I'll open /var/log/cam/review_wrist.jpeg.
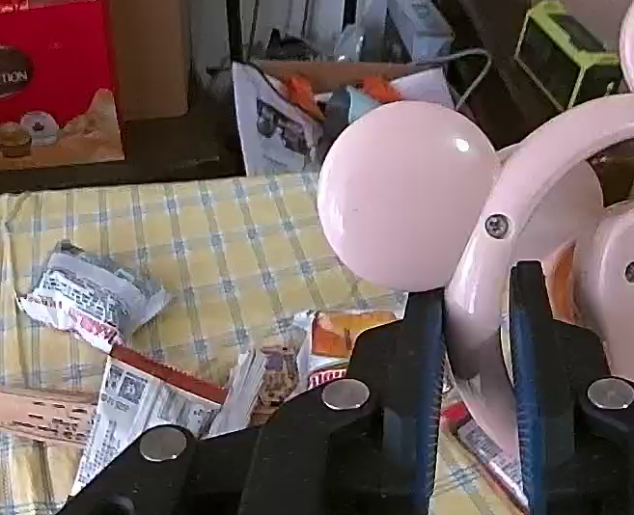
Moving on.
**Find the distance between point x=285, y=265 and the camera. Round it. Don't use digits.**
Forty-five centimetres

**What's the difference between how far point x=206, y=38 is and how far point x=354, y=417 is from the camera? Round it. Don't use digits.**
One hundred three centimetres

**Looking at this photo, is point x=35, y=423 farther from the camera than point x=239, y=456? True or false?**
True

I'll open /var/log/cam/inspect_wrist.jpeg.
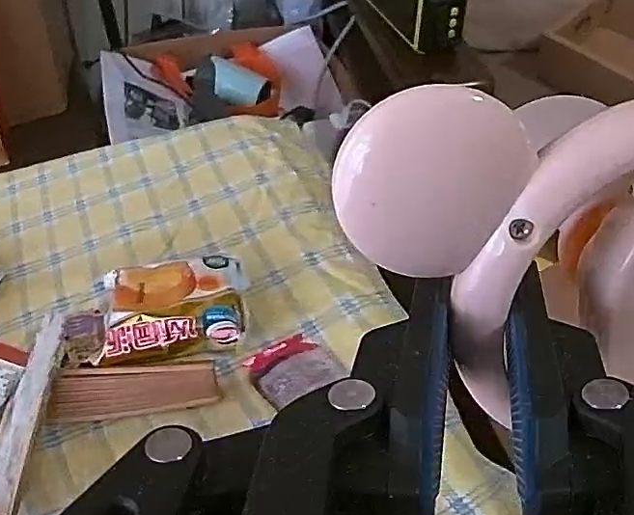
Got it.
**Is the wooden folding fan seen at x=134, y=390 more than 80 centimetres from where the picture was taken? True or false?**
False

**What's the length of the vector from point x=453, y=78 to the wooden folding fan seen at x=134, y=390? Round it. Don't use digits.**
Forty-four centimetres

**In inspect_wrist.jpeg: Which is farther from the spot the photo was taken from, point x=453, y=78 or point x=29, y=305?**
Point x=453, y=78

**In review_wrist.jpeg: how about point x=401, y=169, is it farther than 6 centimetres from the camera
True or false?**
True

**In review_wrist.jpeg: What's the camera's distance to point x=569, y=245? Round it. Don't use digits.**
Eleven centimetres

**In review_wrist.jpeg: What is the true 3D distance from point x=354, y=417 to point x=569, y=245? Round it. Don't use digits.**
Six centimetres

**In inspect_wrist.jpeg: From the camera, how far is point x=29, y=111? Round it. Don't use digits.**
Eighty-three centimetres

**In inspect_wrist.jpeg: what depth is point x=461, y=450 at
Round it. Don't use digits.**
Thirty-one centimetres

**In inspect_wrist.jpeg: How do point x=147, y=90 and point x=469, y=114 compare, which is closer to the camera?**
Point x=469, y=114

